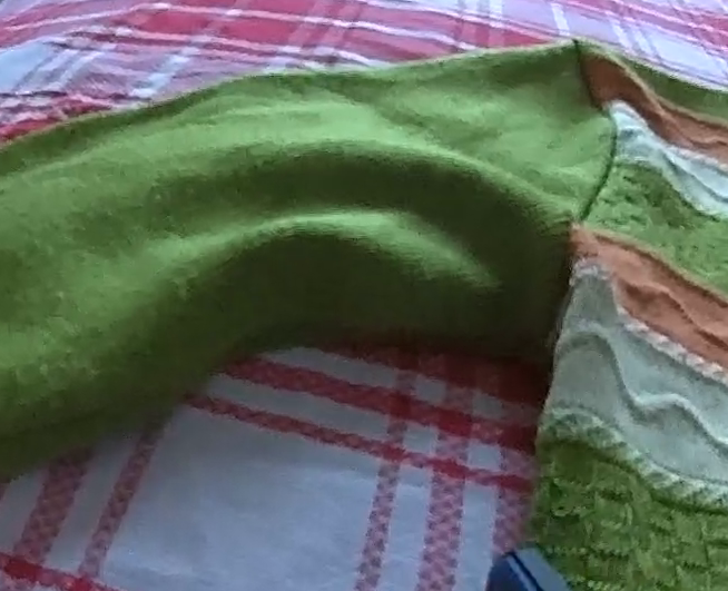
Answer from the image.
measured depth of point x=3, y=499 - 0.112 m
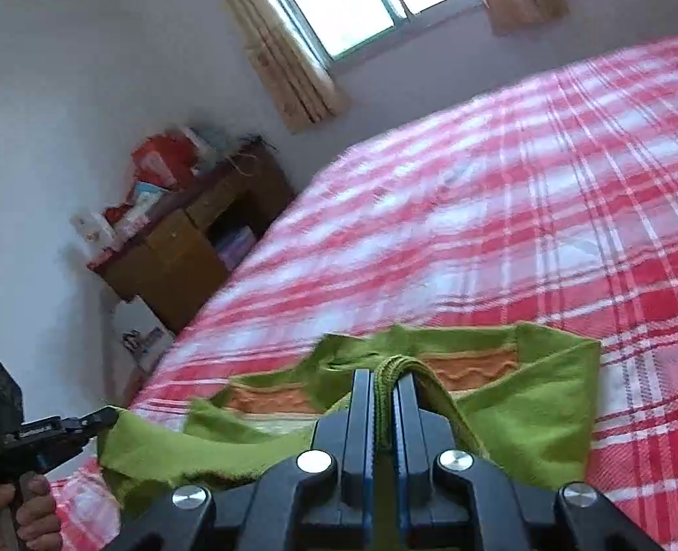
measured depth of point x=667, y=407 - 0.187 m
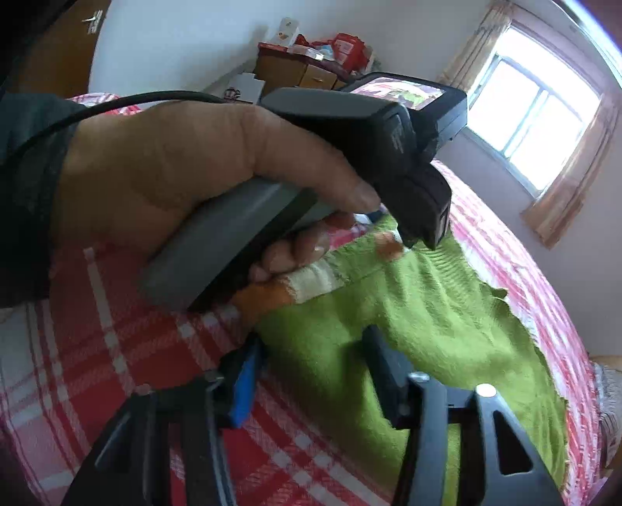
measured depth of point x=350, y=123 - 0.067 m
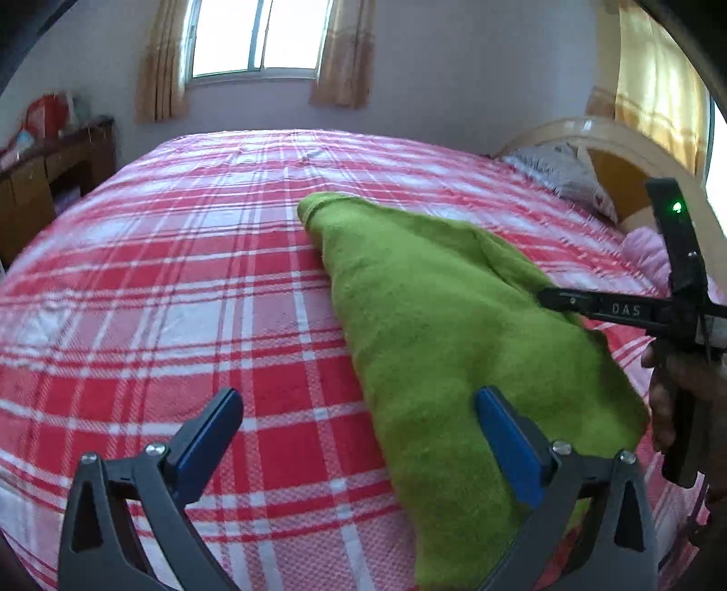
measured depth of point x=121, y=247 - 0.221 m
